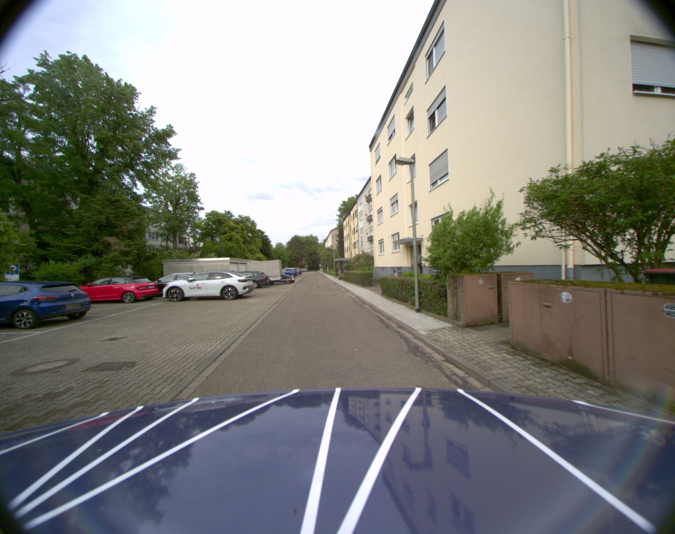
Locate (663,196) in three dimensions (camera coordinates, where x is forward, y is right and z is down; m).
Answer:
(2.26, 3.09, -0.70)

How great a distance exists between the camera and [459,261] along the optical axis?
5690mm

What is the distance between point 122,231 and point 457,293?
2130 cm

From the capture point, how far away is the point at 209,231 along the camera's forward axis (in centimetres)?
4552

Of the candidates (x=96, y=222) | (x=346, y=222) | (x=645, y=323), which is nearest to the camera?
(x=645, y=323)

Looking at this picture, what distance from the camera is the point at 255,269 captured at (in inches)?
908

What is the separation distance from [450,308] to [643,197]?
3.38 meters

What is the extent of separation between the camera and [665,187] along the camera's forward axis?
238cm

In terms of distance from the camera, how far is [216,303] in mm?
12569

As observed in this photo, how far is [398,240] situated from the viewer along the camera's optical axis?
1722cm

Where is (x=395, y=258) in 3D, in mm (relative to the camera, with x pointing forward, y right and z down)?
(17421, 4202, -820)

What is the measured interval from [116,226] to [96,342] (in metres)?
14.0

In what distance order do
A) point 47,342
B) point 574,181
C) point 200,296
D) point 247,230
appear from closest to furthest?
1. point 574,181
2. point 47,342
3. point 200,296
4. point 247,230

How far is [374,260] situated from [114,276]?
1954 centimetres

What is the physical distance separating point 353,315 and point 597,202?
251 inches

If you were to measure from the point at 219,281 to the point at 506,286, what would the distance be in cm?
1251

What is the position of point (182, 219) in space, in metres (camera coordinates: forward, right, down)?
(39.12, -25.85, -8.16)

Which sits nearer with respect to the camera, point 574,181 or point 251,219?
point 574,181

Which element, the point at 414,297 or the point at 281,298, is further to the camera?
the point at 281,298

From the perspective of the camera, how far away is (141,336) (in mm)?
6801

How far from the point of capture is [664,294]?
2.60 meters

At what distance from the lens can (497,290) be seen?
5161 millimetres
